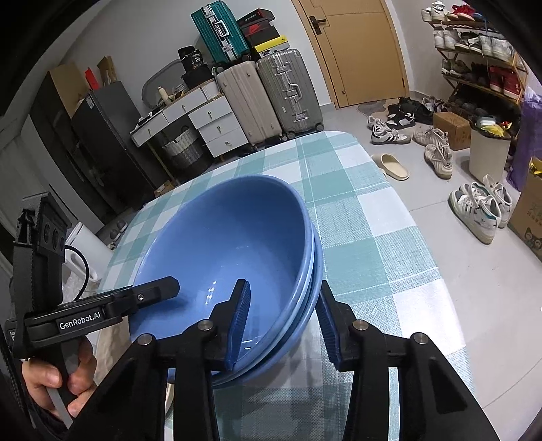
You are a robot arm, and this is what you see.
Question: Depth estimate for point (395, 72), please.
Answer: Somewhere near 1421 mm.

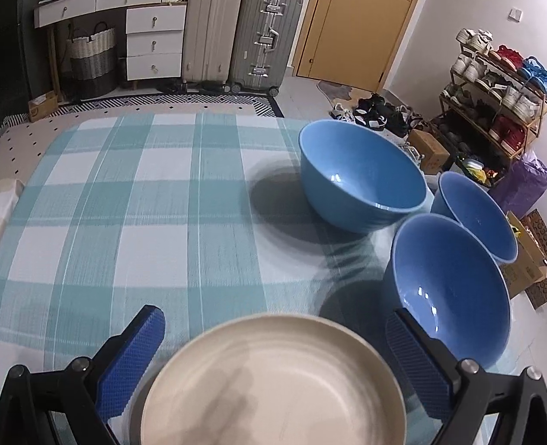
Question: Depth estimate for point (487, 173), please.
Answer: Somewhere near 1018 mm.

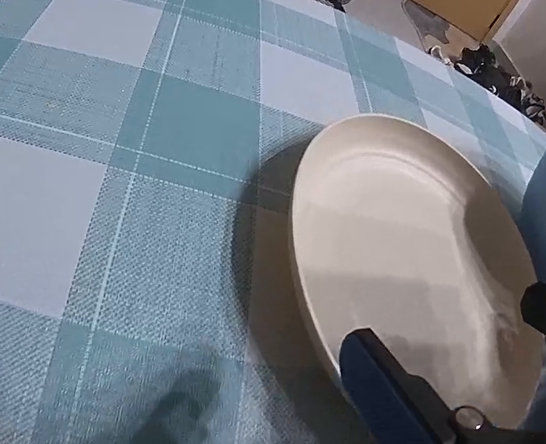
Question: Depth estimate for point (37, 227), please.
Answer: Somewhere near 151 mm.

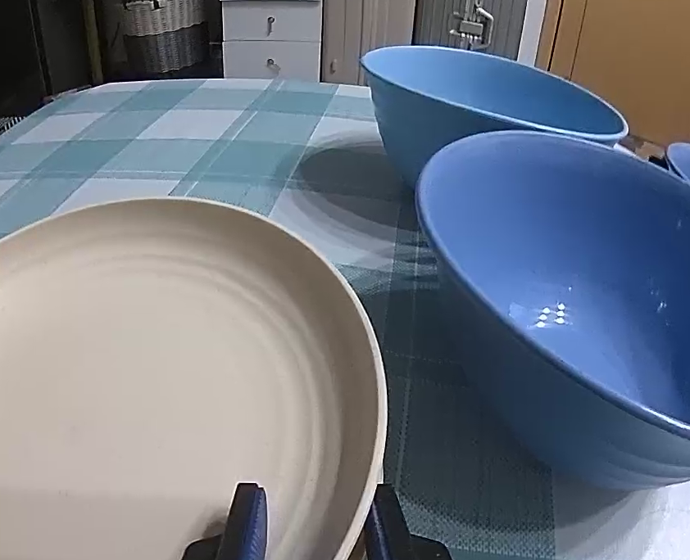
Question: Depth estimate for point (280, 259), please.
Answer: Somewhere near 190 mm.

